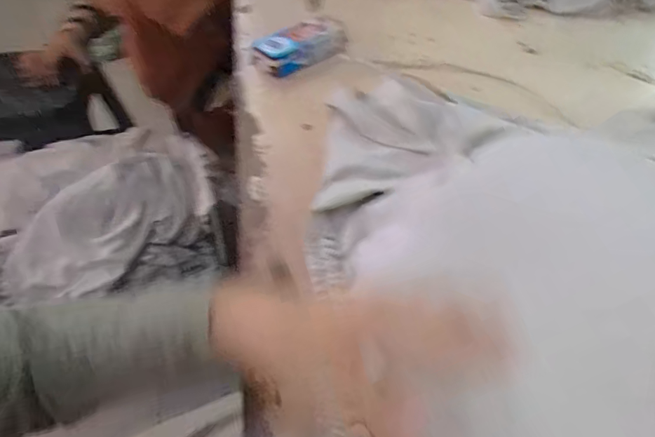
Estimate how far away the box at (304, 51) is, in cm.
65.9
